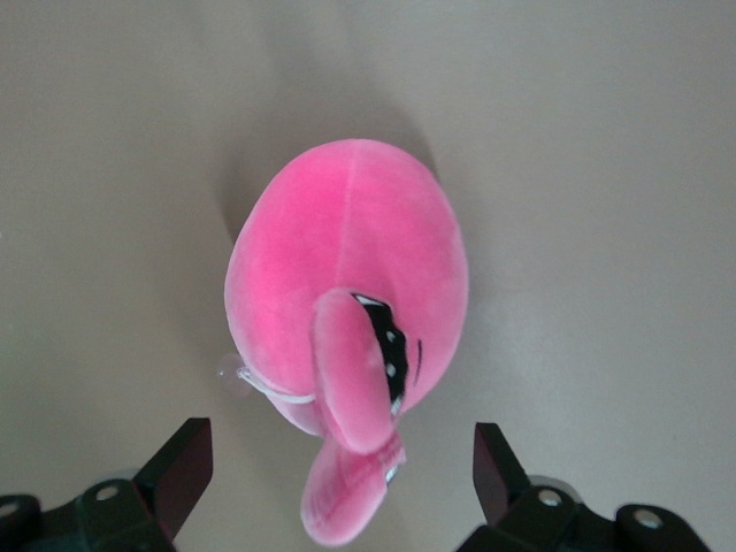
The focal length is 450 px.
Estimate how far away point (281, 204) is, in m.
0.224
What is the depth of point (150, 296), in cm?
36.5
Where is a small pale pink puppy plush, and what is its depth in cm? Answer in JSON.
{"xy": [380, 332], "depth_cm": 17.2}
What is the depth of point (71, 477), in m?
0.479
